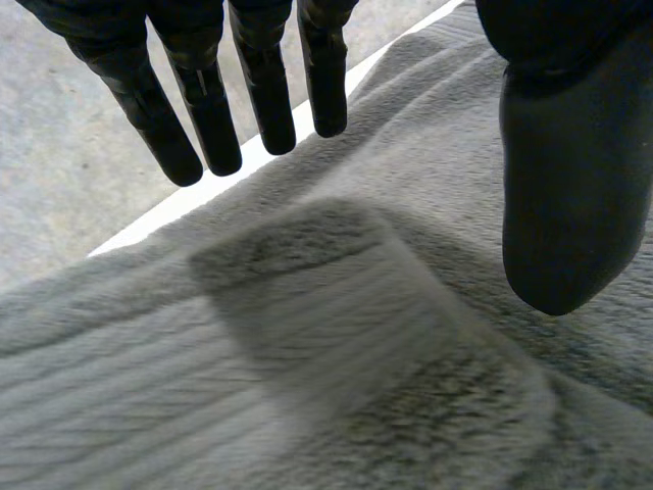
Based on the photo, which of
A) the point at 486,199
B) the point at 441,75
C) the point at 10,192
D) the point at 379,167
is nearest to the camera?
the point at 486,199

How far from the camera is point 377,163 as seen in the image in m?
0.25

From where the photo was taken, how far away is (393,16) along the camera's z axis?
26.16 inches

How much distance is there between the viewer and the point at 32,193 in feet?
1.75

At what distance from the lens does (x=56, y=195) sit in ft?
1.79

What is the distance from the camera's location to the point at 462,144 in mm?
232

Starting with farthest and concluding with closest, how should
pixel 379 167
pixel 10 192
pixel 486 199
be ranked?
pixel 10 192
pixel 379 167
pixel 486 199

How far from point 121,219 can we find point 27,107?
0.586 ft

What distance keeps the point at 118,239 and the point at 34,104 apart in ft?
0.65

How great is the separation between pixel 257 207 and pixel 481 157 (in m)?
0.14

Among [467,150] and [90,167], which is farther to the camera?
[90,167]

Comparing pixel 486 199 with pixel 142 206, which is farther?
pixel 142 206

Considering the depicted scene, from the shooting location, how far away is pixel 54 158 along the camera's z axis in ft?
1.75

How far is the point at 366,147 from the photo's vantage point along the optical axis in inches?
10.82

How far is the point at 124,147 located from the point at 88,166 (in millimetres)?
55

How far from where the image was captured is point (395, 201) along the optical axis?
0.22 meters

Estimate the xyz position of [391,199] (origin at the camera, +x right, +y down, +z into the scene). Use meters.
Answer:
(0.035, -0.027, 0.221)

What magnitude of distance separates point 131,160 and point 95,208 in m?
0.09

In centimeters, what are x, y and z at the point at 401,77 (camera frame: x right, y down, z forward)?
(5.7, -13.2, 30.8)

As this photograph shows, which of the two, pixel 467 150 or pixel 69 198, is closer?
pixel 467 150

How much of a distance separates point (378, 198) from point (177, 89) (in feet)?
1.52

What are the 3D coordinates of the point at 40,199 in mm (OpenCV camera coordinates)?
(-390, -66, 539)

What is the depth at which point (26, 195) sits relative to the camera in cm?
53.1
